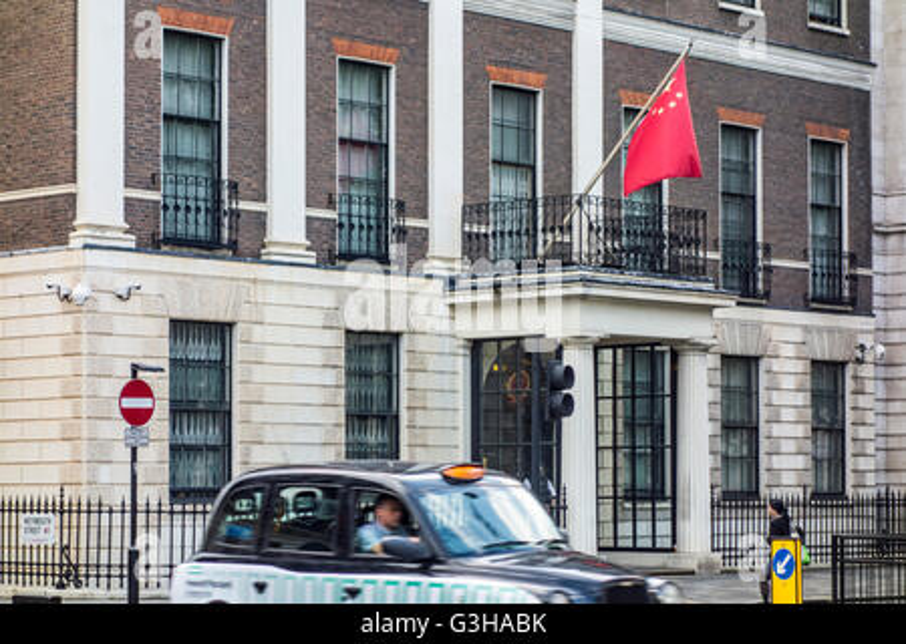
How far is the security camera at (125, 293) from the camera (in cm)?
2453.1
